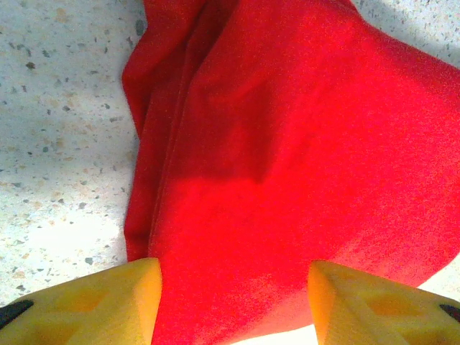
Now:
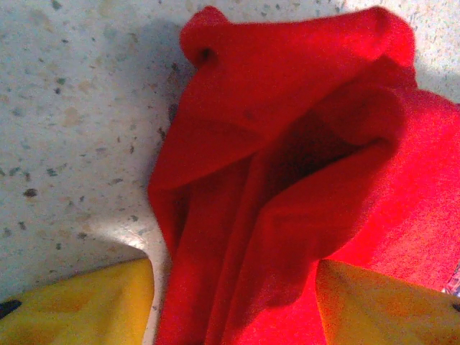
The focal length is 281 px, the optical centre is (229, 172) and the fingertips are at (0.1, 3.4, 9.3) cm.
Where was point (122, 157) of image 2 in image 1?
[98, 54]
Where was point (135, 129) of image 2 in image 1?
[108, 34]
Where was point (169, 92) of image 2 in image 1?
[136, 9]
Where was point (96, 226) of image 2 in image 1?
[77, 104]
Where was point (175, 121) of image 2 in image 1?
[139, 32]
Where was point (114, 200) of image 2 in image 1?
[91, 87]
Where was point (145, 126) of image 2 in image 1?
[116, 34]
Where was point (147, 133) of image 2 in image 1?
[118, 39]
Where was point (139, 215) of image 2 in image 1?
[110, 105]
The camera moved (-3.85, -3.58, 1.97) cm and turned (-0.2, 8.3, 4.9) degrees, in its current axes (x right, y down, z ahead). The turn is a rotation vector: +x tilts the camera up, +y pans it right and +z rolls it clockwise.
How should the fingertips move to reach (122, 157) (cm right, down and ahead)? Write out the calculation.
Same point in image 1: (98, 54)
Lens distortion: small
Corrected for the turn = (98, 54) rotated by (0.2, -8.3, -4.9) degrees = (33, 57)
Parallax in y = 57 - 157 = -100 px
Pixels from centre = 57 - 172 = -115 px
Depth = (focal length · move down - pixels from centre · move ahead) / parallax = (281 · (-3.58) - (-115) · 1.97) / (-100) = (-1005.98 - (-226.55)) / (-100) = -779.43 / (-100) = 7.8 cm
Right of the camera = (x - centre x) · depth / focal length = (122 - 229) · 7.8 / 281 = -3.0 cm
Down from the camera = (y - centre y) · depth / focal length = (157 - 172) · 7.8 / 281 = -0.4 cm
Offset = (right, down, depth) - fingertips = (-3.0, -0.4, 7.8) - (0.1, 3.4, 9.3) = (-3.1, -3.8, -1.5) cm
Between the fingers? no
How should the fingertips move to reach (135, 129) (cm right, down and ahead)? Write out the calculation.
Same point in image 1: (108, 34)
Lens distortion: small
Corrected for the turn = (108, 34) rotated by (0.2, -8.3, -4.9) degrees = (43, 35)
Parallax in y = 35 - 129 = -94 px
Pixels from centre = 35 - 172 = -137 px
Depth = (focal length · move down - pixels from centre · move ahead) / parallax = (281 · (-3.58) - (-137) · 1.97) / (-94) = (-1005.98 - (-269.89)) / (-94) = -736.09 / (-94) = 7.8 cm
Right of the camera = (x - centre x) · depth / focal length = (135 - 229) · 7.8 / 281 = -2.6 cm
Down from the camera = (y - centre y) · depth / focal length = (129 - 172) · 7.8 / 281 = -1.2 cm
Offset = (right, down, depth) - fingertips = (-2.6, -1.2, 7.8) - (0.1, 3.4, 9.3) = (-2.7, -4.6, -1.5) cm
Between the fingers? no
